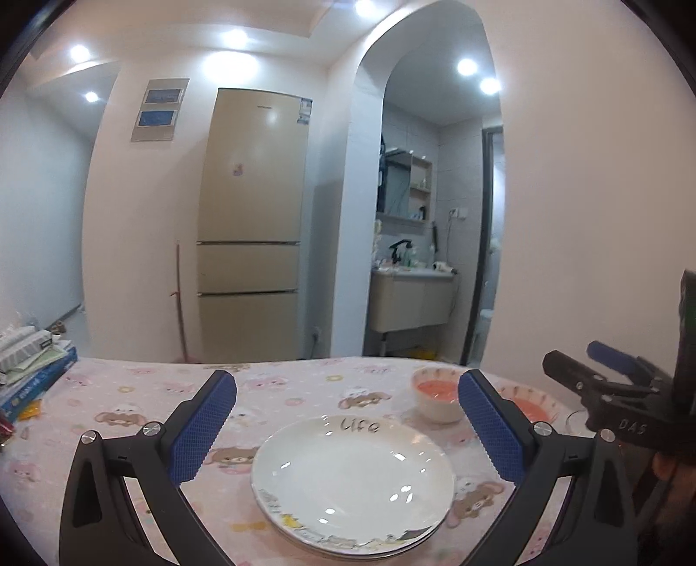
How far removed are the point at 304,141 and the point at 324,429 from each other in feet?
4.434

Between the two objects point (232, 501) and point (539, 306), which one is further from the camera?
point (539, 306)

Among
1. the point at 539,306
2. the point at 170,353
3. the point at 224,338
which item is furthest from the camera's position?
the point at 170,353

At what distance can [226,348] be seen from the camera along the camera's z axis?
4.103ft

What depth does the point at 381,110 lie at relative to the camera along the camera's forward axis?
1.450m

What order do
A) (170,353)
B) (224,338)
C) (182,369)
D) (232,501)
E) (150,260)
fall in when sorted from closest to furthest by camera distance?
(232,501) < (182,369) < (224,338) < (150,260) < (170,353)

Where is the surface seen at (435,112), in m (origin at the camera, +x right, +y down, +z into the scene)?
(0.822, -1.696, 1.996)

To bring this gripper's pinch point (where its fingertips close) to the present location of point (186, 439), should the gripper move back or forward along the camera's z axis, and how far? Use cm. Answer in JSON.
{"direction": "back", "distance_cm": 6.8}

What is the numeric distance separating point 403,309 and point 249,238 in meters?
1.144

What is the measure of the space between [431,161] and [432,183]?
23.8cm

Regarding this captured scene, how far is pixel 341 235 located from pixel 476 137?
64.23 inches

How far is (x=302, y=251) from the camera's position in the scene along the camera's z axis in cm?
190.6

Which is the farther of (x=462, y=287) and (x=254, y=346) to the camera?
(x=462, y=287)

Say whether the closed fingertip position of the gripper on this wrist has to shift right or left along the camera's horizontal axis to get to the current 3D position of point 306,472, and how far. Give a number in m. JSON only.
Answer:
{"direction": "left", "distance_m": 0.048}

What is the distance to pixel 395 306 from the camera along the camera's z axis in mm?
1813

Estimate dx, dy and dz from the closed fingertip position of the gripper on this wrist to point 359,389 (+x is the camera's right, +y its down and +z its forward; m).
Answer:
(0.022, 0.146, 0.353)

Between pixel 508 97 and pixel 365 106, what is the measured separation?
1109 millimetres

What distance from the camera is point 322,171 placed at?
171.9 cm

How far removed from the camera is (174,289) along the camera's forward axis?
1.464m

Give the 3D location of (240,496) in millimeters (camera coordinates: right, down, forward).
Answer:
(-115, 219, 209)

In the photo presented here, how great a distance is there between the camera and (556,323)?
517mm

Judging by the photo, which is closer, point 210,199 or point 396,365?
point 396,365

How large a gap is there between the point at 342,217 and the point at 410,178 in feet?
3.367

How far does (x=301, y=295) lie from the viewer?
195.6 centimetres

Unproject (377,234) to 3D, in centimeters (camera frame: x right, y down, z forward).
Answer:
(19.2, -38.6, 169.9)

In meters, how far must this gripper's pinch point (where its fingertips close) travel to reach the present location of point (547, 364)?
0.143

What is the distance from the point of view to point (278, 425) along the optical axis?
352 mm
